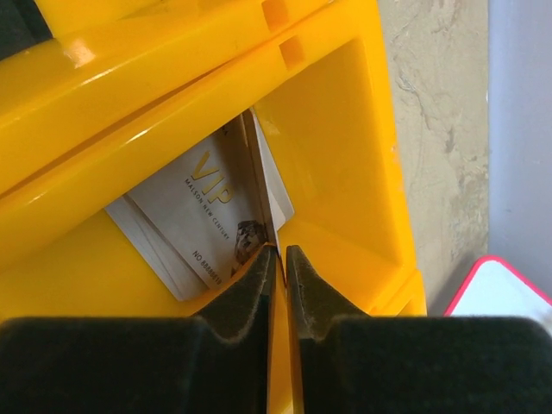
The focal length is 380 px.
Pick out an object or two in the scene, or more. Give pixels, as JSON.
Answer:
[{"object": "thin credit card", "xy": [267, 177]}]

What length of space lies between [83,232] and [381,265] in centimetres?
12.3

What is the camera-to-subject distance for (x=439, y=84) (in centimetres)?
28.1

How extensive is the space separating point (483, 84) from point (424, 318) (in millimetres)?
359

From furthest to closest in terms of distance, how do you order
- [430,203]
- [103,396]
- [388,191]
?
[430,203] → [388,191] → [103,396]

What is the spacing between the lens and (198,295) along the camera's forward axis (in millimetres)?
182

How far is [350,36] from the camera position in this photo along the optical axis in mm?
100

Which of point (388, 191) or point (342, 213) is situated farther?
point (342, 213)

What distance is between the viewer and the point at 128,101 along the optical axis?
7.0 centimetres

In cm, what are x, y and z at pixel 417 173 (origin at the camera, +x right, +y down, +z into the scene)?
(11.3, -2.7, 29.8)

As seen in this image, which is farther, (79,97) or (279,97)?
(279,97)

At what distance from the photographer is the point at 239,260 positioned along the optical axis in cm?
18.8

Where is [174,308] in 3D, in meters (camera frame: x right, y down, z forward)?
(-0.049, 0.049, 0.180)

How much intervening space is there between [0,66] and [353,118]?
0.106m

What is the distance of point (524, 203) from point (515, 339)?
472 millimetres

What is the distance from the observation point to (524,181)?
0.405 m

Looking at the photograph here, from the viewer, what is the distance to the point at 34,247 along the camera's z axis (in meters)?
0.066

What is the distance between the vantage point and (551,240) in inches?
16.79
